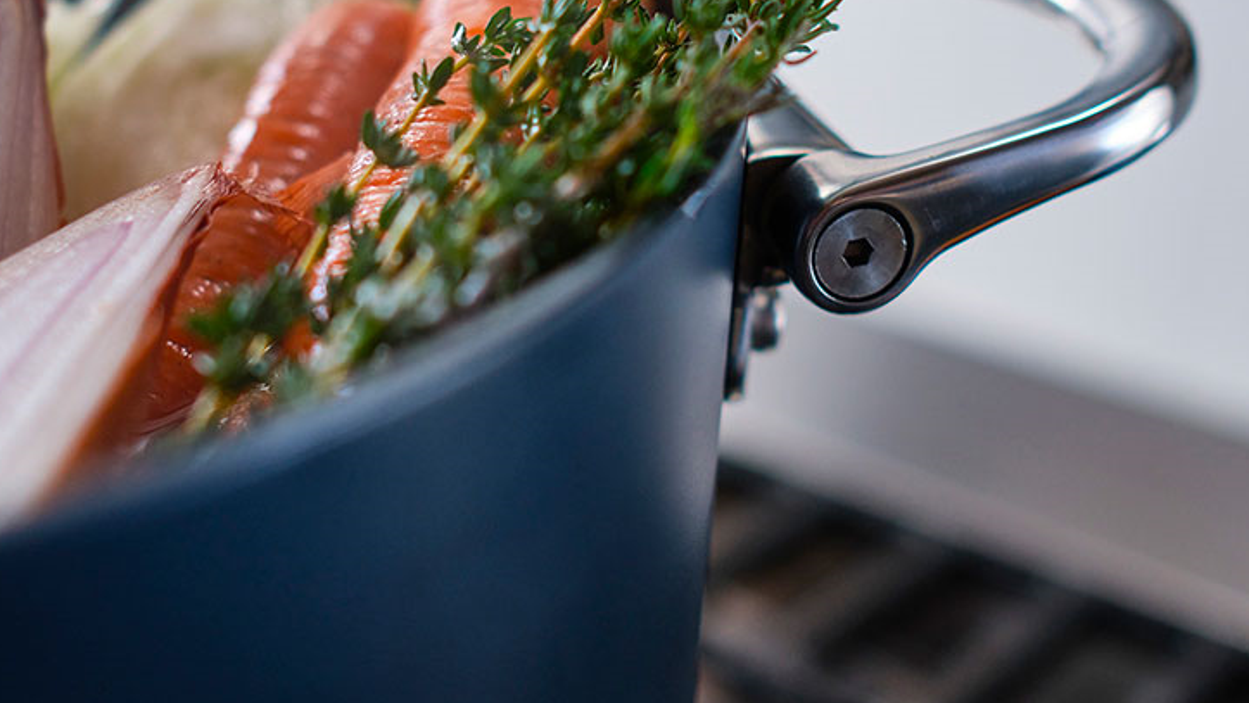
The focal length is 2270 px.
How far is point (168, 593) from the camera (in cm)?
19.7
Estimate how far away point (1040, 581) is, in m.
0.433
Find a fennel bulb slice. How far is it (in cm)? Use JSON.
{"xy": [189, 54], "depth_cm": 38.8}
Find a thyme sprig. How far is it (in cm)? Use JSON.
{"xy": [570, 114], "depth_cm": 24.3}
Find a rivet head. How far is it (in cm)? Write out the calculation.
Location: (859, 253)
Endpoints: (819, 285), (899, 220)
Apparent size = sqrt((899 - 819)**2 + (285 - 220)**2) = 103 px
Physical size ~ 1.2 cm
Distance = focal length * physical size / apparent size = 2270 * 1.2 / 103 = 26.4 cm
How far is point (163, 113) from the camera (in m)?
0.366
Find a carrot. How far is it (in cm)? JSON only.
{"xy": [273, 159], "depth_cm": 31.4}
